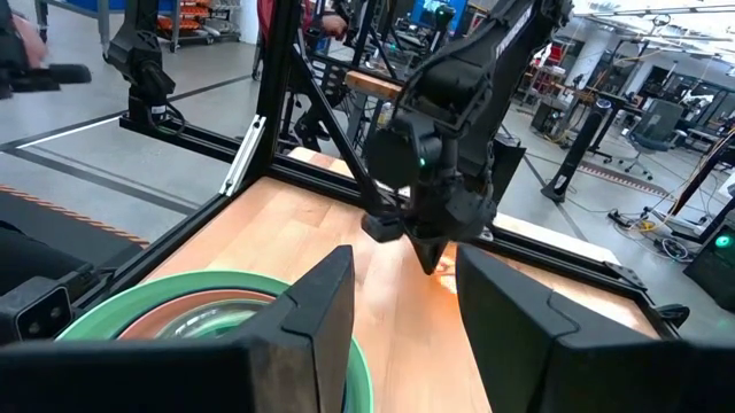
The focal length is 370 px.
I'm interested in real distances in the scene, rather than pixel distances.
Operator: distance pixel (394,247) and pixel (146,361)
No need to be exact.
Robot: 0.57 m
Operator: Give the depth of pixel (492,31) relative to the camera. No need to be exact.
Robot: 0.42 m
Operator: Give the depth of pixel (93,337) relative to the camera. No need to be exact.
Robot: 0.30 m
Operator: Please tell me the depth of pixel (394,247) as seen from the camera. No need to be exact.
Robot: 0.60 m
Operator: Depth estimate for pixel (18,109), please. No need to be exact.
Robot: 2.34 m
